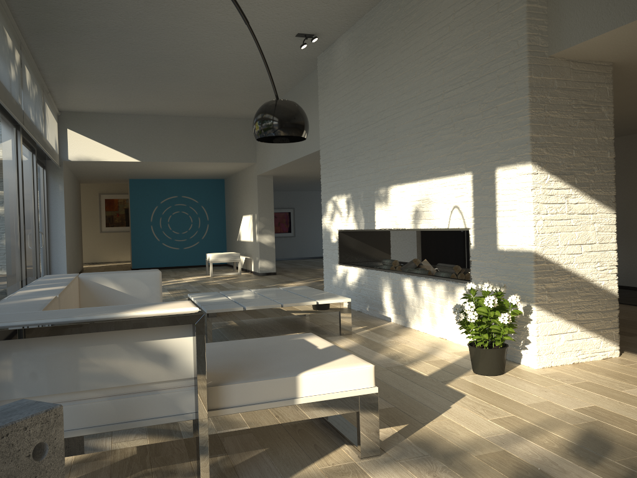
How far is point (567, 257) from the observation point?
138 inches

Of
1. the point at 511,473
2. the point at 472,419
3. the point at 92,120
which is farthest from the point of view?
the point at 92,120

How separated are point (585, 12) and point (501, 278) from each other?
1692 mm

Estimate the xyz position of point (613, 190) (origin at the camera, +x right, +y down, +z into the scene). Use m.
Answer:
(1.95, -0.28, 3.65)

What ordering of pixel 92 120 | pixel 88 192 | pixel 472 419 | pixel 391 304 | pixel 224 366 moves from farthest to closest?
pixel 88 192, pixel 92 120, pixel 391 304, pixel 472 419, pixel 224 366

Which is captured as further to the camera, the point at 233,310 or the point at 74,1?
the point at 74,1

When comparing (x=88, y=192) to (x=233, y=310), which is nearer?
(x=233, y=310)

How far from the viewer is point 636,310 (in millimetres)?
5488

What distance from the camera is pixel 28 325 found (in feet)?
5.73

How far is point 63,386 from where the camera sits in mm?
1816

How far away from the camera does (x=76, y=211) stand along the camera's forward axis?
12239 mm

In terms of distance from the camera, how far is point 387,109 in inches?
204

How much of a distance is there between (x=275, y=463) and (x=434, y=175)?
2887 mm

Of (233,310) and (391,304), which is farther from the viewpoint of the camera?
(391,304)

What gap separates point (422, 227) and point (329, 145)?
233 cm

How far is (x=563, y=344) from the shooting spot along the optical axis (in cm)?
350

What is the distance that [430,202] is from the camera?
4531 millimetres

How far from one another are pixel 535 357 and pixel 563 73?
1799mm

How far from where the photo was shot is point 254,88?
8346 mm

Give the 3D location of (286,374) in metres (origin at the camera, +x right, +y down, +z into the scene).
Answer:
(-0.12, 0.54, 2.10)

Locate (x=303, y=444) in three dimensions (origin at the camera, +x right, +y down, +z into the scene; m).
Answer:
(-0.07, 0.91, 2.36)

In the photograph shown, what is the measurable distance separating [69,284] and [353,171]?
3518 millimetres

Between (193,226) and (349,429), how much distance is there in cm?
1176
